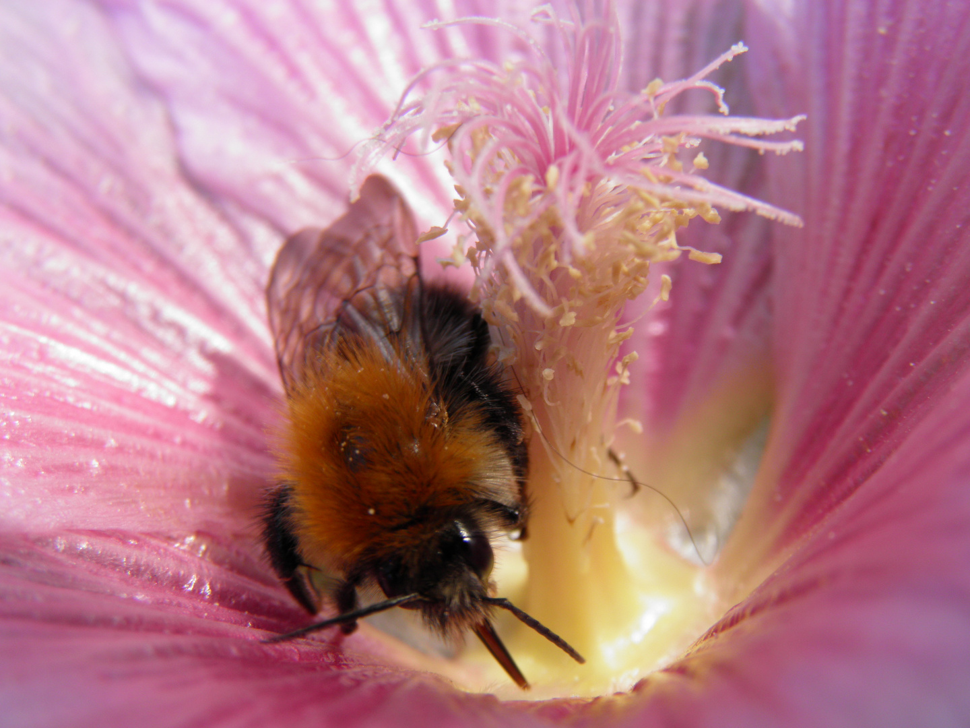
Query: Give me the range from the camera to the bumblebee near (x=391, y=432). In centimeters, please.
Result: Close to 3.8 cm.
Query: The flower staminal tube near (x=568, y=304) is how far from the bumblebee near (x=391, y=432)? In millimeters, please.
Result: Straight line: 8 mm.
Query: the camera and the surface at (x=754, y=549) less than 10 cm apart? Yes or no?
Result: Yes.
